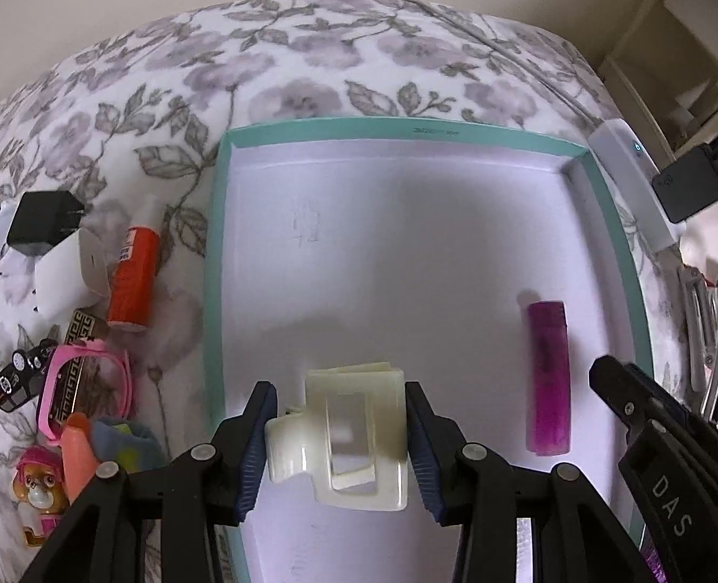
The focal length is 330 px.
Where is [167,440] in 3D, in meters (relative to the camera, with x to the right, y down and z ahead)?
(-0.094, 0.073, 0.131)

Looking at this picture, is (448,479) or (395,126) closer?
(448,479)

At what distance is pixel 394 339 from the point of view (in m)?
0.152

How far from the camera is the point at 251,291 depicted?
6.00 inches

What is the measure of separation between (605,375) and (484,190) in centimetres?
12.2

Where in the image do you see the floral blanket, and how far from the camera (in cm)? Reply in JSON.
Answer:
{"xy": [284, 57], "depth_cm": 20.5}

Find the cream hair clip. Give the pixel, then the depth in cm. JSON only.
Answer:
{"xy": [345, 439], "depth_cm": 10.9}

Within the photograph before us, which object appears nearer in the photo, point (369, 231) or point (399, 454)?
point (399, 454)

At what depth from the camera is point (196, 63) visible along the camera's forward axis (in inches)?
7.90

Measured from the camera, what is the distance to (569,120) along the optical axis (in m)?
0.219

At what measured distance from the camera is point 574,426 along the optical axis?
14.6 centimetres

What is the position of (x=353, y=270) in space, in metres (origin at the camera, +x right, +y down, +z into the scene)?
(-0.003, -0.010, 0.159)

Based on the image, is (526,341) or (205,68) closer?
(526,341)

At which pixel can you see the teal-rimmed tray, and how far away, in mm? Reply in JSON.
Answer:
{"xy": [217, 281], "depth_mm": 129}

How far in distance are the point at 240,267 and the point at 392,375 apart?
0.096 metres

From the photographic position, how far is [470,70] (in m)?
0.219

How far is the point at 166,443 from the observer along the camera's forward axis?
0.427 ft

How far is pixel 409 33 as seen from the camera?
229 millimetres

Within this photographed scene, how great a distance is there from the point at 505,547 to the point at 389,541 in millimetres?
109

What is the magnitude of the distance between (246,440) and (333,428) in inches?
1.52
